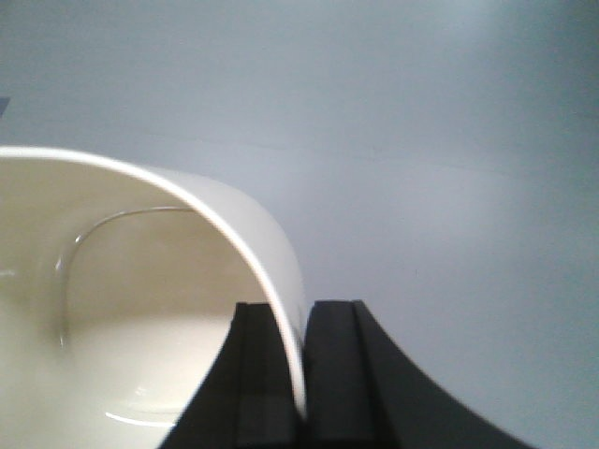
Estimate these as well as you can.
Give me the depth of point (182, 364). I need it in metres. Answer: 0.166 metres.
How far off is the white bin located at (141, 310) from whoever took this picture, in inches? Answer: 6.6 inches.
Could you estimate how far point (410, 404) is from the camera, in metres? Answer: 0.073 metres.
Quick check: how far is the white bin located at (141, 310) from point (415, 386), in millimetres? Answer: 118 millimetres.
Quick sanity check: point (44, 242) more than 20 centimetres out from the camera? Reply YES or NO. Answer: NO.
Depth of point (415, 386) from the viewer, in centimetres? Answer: 7.9 centimetres.
